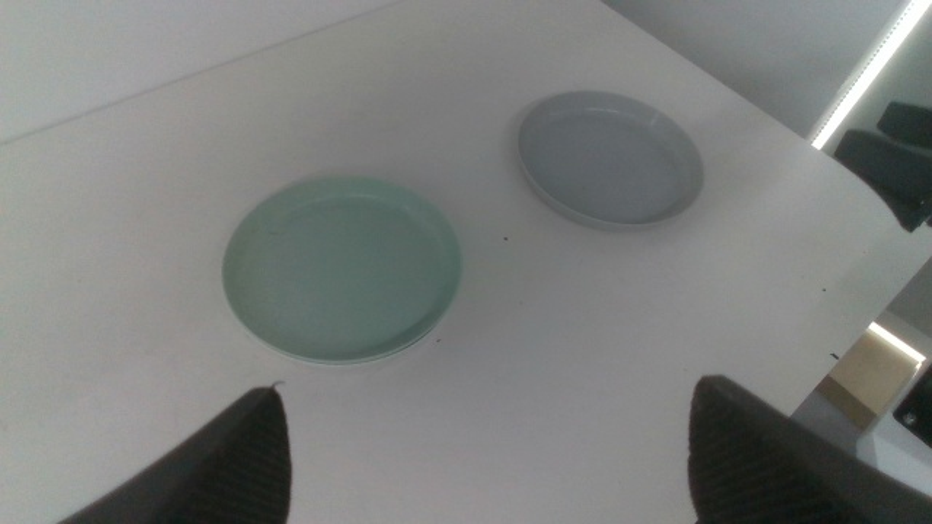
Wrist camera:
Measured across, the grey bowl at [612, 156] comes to 17.9 cm.
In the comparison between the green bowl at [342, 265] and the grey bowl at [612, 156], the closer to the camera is the green bowl.
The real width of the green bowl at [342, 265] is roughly 18.6 cm.
